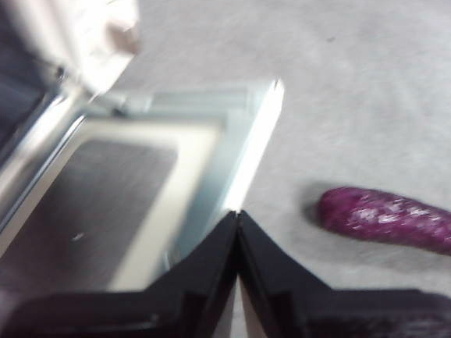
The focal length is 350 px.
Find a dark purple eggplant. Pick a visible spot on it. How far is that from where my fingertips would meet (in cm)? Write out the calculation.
Where the fingertips would meet: pixel (239, 236), depth ≈ 12.3 cm
Dark purple eggplant: pixel (368, 215), depth ≈ 25.9 cm
Ahead = object depth − fingertip depth = 25.9 − 12.3 = 13.6 cm
Right of the fingertips ≈ 9.5 cm
Down from the fingertips ≈ 1.7 cm
Total distance = √(ahead² + right² + down²) = √(13.6² + 9.5² + 1.7²) = 16.7 cm
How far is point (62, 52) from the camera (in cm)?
20.7
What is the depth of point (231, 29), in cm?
35.3
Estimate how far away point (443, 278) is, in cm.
28.6
